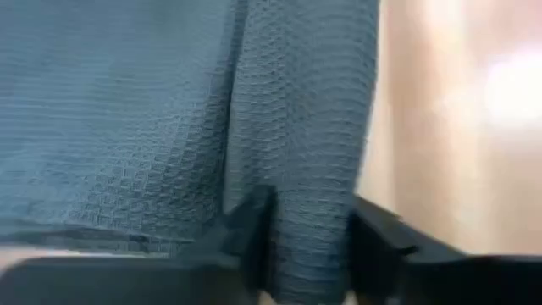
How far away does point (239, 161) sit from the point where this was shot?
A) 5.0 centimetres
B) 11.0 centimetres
B

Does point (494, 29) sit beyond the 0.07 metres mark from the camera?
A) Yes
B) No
A

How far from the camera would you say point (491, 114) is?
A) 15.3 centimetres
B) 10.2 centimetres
A

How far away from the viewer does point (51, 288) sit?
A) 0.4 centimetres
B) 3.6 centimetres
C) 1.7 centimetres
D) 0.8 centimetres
B

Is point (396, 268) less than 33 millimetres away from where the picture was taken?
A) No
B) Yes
A

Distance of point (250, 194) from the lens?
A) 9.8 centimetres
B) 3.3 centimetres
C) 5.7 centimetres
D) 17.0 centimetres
A

